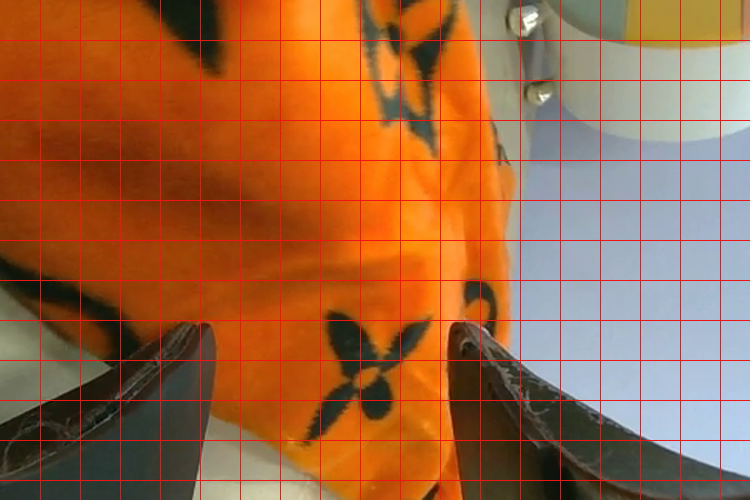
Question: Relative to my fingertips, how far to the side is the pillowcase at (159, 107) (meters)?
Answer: Something like 0.027 metres left.

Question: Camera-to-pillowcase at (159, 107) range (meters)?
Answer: Its depth is about 0.114 metres.

